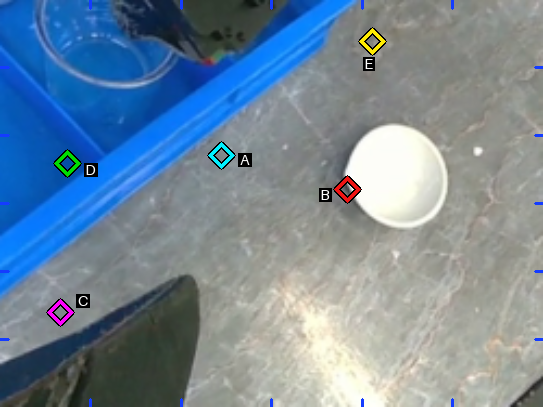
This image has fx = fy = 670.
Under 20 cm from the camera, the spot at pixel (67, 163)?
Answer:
no
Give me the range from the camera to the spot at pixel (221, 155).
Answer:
around 40.6 cm
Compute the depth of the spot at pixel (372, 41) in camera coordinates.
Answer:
around 44.7 cm
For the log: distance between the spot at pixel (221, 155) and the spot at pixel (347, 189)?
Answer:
around 8.0 cm
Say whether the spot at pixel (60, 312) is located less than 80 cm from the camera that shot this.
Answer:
yes
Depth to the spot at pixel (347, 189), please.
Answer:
around 41.9 cm
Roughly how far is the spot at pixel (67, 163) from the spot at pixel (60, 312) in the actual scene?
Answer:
around 8.0 cm
